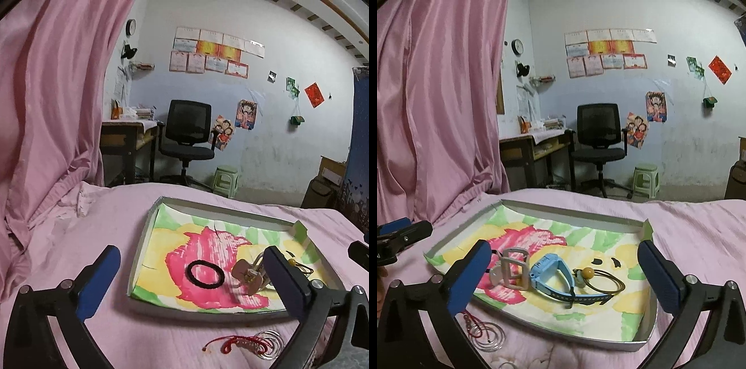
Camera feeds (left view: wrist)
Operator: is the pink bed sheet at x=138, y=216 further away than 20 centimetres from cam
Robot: Yes.
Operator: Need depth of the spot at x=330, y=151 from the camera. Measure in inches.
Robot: Around 82.9 inches.
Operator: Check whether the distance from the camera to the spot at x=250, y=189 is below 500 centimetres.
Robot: Yes.
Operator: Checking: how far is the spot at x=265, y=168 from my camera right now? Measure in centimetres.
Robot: Around 219.4 centimetres.
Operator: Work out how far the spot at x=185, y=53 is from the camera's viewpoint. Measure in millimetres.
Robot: Around 1661 millimetres.
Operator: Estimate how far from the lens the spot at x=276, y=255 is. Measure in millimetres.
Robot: Around 85 millimetres.
